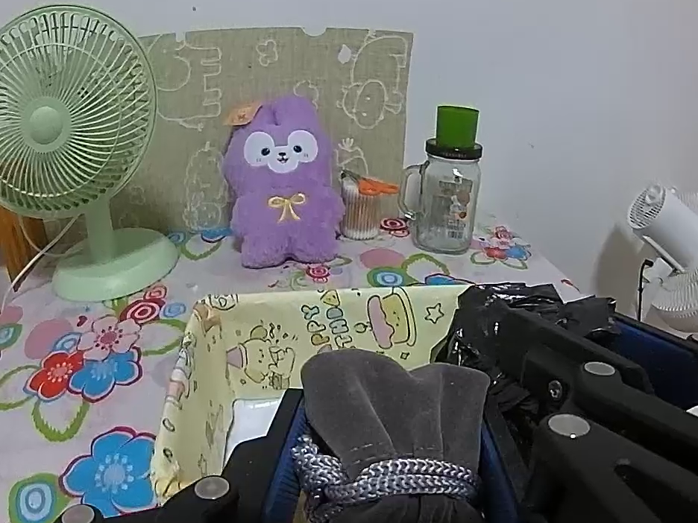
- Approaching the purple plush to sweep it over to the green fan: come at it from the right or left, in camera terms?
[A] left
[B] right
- B
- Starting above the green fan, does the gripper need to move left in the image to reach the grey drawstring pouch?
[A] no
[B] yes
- A
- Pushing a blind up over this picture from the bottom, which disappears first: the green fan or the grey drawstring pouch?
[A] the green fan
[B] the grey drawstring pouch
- B
